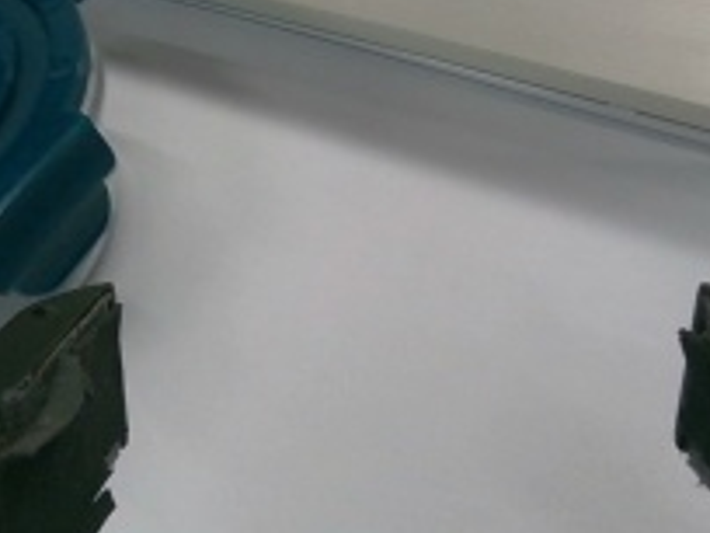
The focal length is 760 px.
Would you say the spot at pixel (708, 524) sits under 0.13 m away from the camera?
nope
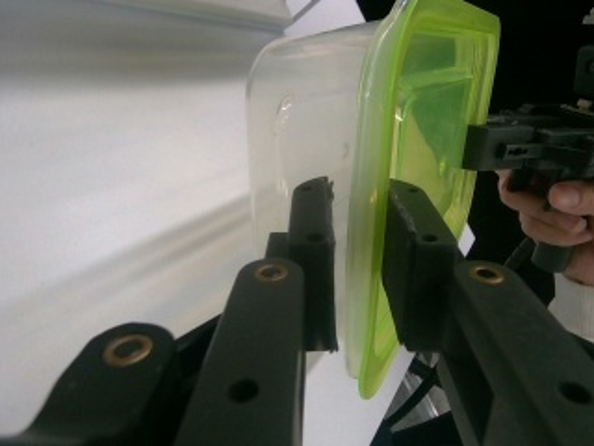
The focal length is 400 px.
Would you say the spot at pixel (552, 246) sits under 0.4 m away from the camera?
yep
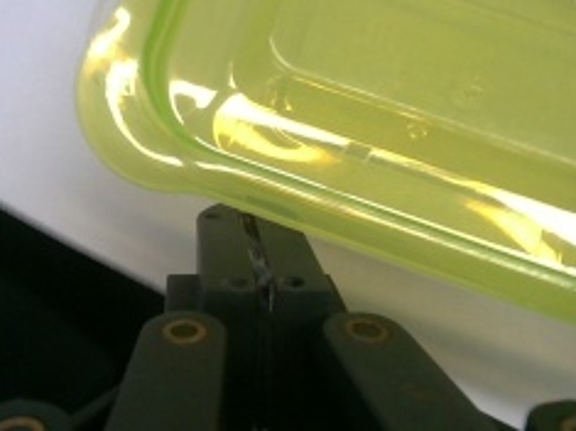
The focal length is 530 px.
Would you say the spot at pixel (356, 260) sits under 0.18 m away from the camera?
yep
